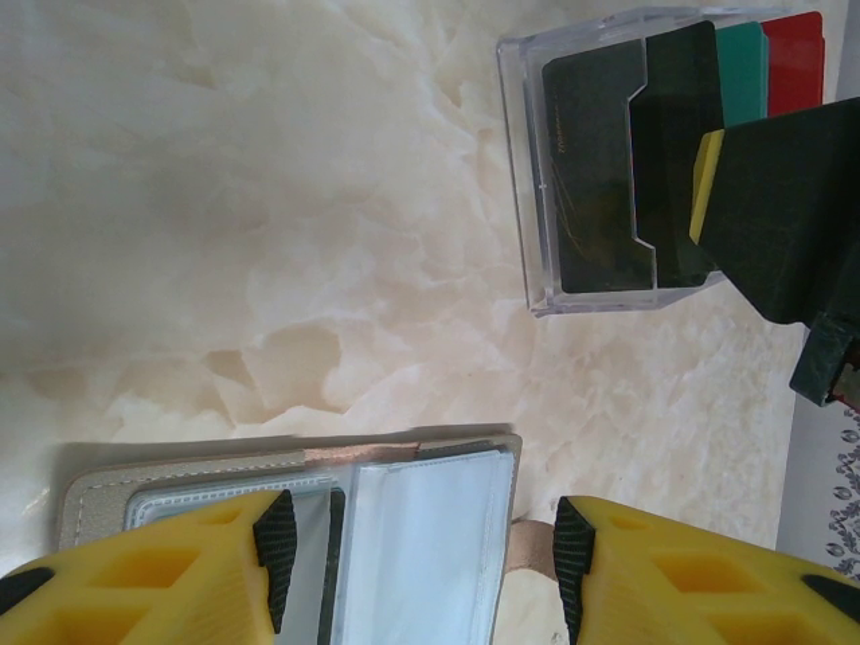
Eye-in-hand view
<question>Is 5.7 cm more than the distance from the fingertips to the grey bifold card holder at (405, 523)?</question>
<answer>no</answer>
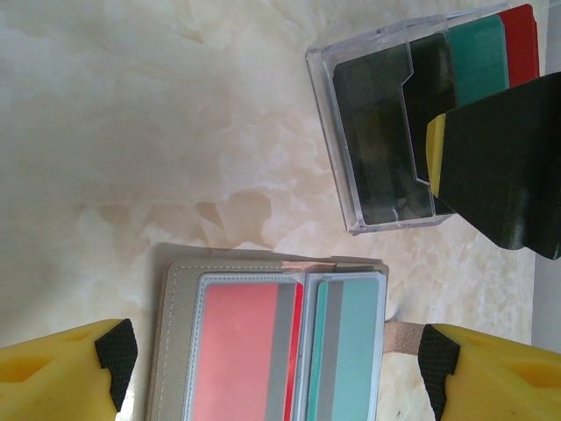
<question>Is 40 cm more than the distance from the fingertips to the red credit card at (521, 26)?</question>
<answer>yes</answer>
